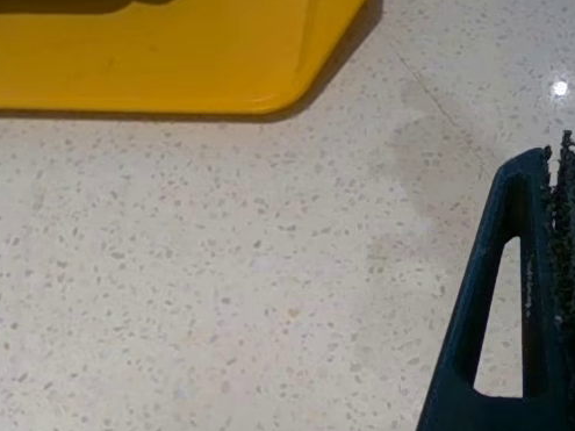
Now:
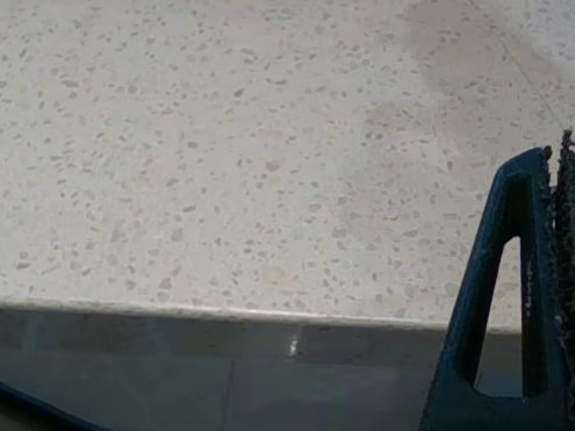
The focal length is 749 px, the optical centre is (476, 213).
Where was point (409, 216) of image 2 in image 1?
[412, 345]
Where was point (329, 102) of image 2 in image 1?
[334, 243]
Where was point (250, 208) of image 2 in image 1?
[280, 355]
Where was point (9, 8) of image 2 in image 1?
[57, 188]
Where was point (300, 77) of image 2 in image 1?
[307, 220]
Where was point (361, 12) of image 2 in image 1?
[353, 145]
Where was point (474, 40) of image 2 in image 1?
[454, 158]
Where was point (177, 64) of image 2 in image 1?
[202, 223]
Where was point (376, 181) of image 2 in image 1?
[382, 315]
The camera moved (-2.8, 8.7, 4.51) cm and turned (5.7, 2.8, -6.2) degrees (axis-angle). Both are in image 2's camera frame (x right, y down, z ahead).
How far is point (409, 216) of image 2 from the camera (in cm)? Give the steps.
Same point in image 1: (412, 345)
Lens distortion: small
With the camera's turn undone = (412, 345) rotated by (-5.7, -2.8, 6.2) degrees = (355, 414)
Disparity in y = 414 − 216 = 198 px
Pixels from centre = 414 − 213 = 201 px
Depth = (focal length × move down − pixels from centre × move ahead) ÷ disparity = (749 × 8.7 − 201 × 4.51) ÷ 198 = (6516.3 − 906.51) ÷ 198 = 5609.79 ÷ 198 = 28.3 cm
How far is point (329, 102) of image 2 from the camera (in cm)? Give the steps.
Same point in image 1: (334, 243)
Lens distortion: small
With the camera's turn undone = (334, 243) rotated by (-5.7, -2.8, 6.2) degrees = (288, 301)
Disparity in y = 301 − 102 = 199 px
Pixels from centre = 301 − 213 = 88 px
Depth = (focal length × move down − pixels from centre × move ahead) ÷ disparity = (749 × 8.7 − 88 × 4.51) ÷ 199 = (6516.3 − 396.88) ÷ 199 = 6119.42 ÷ 199 = 30.8 cm
